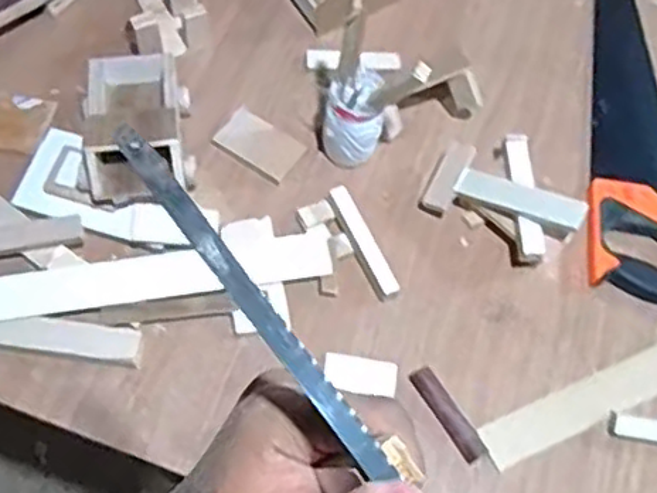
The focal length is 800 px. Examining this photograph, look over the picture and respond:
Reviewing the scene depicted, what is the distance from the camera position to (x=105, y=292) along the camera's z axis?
77.2 cm

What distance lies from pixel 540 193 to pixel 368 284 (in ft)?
0.638

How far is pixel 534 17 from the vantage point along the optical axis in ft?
3.286

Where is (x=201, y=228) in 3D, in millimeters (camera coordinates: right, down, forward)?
(-41, -6, 260)

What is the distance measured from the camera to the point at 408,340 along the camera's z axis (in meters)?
0.799

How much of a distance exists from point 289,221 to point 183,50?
255 millimetres

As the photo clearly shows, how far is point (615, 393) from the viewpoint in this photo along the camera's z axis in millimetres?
791

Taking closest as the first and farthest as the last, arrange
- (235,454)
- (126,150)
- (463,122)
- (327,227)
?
(126,150)
(235,454)
(327,227)
(463,122)

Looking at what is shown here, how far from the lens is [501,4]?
1010 millimetres

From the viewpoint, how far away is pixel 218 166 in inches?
34.80

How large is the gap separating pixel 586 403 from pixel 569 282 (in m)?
0.125

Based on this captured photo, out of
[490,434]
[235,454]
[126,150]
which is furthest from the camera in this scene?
[490,434]

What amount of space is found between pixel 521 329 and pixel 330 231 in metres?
0.218

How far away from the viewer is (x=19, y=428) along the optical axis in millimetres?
1378

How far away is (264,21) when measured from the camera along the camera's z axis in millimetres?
965

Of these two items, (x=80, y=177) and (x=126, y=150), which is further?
(x=80, y=177)

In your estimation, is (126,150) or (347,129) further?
(347,129)

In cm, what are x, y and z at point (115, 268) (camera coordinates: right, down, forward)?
(-21.1, 2.2, 78.3)

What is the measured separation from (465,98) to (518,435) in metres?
0.361

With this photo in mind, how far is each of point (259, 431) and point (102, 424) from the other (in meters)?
0.518

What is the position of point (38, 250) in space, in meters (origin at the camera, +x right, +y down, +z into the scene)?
(-0.289, 0.004, 0.788)

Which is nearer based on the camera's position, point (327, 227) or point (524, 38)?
point (327, 227)

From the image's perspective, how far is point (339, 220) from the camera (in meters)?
0.840
